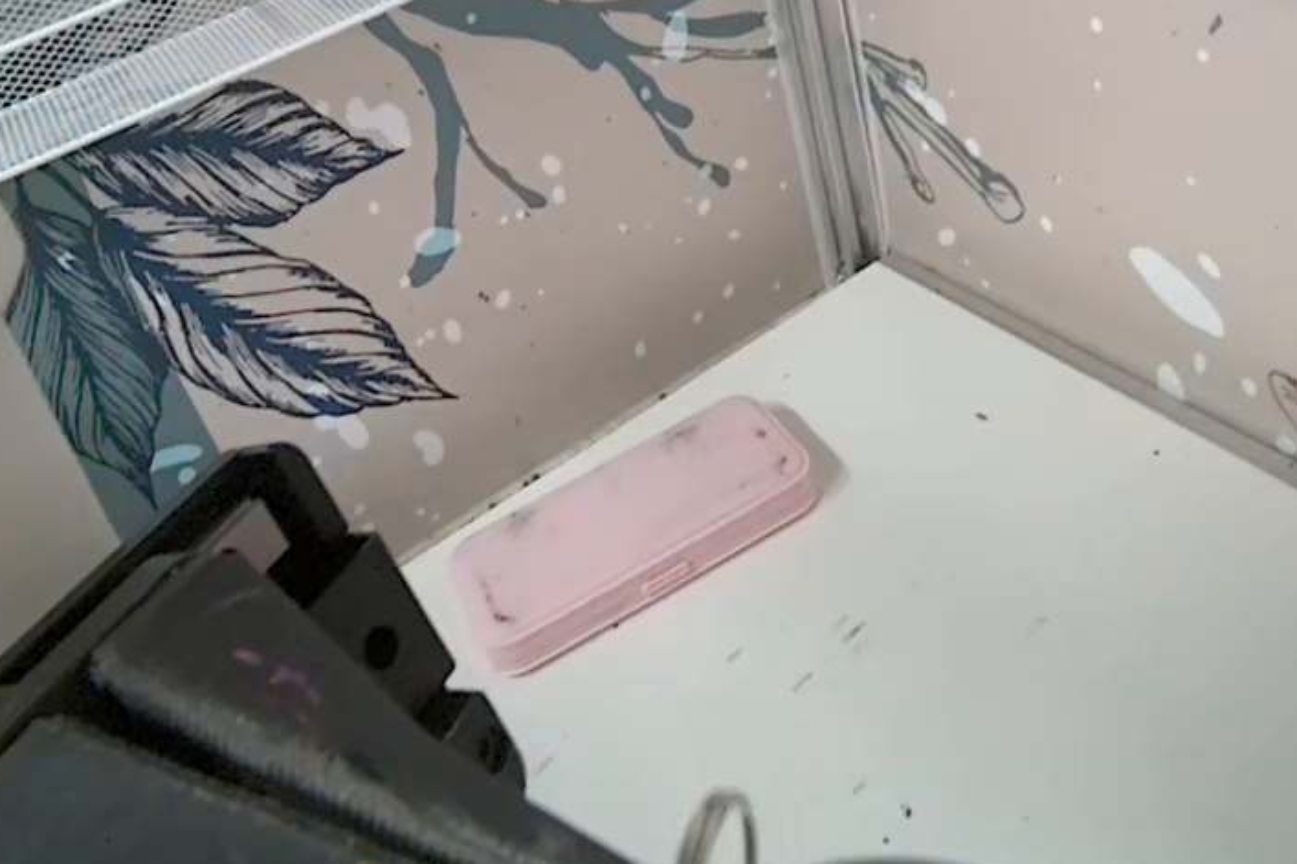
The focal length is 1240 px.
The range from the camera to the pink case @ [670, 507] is 27.3 in.
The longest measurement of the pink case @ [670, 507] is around 8.0 in.
